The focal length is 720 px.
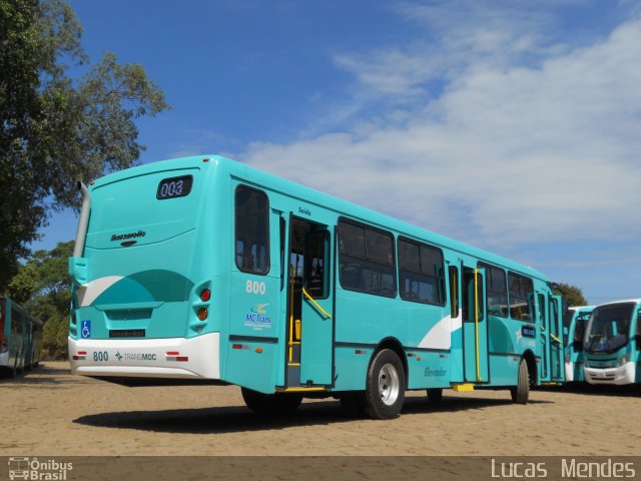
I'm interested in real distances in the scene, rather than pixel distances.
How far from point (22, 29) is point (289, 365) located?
14.6m

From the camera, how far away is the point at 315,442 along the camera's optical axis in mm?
8242

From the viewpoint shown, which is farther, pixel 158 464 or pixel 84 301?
pixel 84 301

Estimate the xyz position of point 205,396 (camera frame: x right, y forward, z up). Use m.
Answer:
(-2.86, 18.00, -3.88)

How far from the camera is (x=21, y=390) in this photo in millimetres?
20078

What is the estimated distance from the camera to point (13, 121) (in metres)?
21.4

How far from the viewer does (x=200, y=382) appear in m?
8.57

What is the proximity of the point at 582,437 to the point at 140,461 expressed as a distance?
5.96 metres

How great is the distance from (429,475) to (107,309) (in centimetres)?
475

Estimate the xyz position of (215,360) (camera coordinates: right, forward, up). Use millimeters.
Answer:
(-1184, 8180, -1354)

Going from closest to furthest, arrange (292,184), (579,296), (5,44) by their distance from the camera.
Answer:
(292,184)
(5,44)
(579,296)

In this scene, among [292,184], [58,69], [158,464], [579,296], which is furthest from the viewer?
[579,296]

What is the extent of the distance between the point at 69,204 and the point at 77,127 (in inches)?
117

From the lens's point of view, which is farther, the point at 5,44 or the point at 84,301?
the point at 5,44

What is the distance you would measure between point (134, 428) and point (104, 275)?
2.02 meters

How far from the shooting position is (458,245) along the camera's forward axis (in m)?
14.2

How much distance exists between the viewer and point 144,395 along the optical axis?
18.2m

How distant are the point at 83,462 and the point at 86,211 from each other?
4.17m

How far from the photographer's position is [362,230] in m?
11.2

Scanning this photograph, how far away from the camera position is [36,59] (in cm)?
2381

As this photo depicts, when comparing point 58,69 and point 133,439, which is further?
point 58,69

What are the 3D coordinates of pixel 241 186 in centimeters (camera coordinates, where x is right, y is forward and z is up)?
(-97, 895, 66)

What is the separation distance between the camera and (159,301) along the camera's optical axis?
28.3 feet
